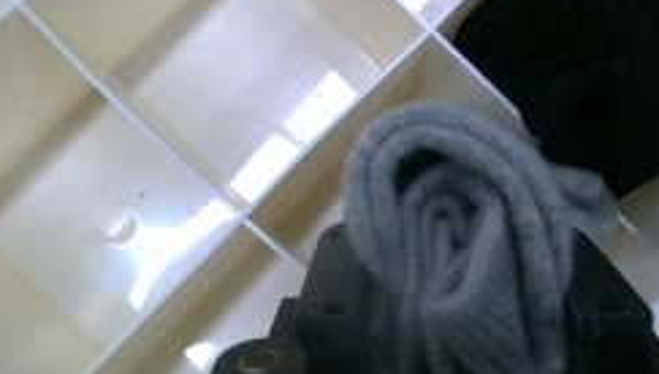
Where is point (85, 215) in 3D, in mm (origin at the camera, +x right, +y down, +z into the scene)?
(-67, 8, 172)

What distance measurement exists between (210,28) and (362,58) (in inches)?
1.75

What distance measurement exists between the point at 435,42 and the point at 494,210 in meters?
0.059

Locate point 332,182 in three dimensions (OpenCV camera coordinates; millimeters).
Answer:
(1, -1, 172)

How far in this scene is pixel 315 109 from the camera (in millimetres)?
175

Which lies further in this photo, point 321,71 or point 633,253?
point 321,71

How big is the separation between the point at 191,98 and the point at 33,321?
0.072m

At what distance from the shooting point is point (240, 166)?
174mm

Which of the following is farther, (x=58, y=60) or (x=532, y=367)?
(x=58, y=60)

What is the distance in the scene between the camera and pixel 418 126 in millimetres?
86

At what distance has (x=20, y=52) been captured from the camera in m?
0.142

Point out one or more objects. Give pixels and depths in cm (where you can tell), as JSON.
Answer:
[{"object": "black rolled sock", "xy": [633, 36], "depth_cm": 10.2}, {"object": "rolled grey sock", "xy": [456, 269]}, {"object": "cream divided box", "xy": [77, 158], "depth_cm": 17.4}]

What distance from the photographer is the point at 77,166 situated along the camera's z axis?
0.569 feet

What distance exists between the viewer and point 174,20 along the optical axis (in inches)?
6.99

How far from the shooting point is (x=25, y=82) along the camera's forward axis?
0.151m

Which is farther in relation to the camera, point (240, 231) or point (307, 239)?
point (307, 239)

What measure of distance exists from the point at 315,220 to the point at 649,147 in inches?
3.79

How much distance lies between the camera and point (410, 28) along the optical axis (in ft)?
0.449
